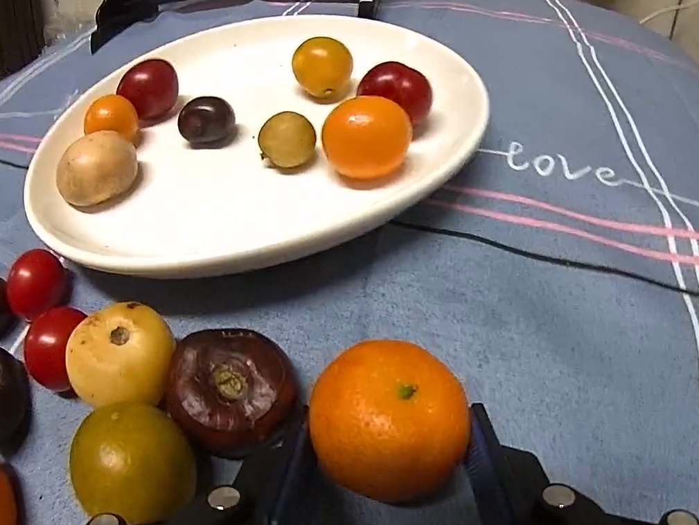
How wide is the mandarin at [389, 408] from the gripper's point of view?
A) 2.8 inches
B) 1.6 inches
B
Estimate how far from the lens the white oval plate is.
A) 3.6 inches
B) 7.0 inches
C) 1.9 inches
D) 13.5 inches
B
how far apart the white oval plate at [216, 211] and the mandarin at [389, 408]
A) 8.7 inches
B) 3.0 inches
C) 14.8 inches
D) 5.1 inches
D
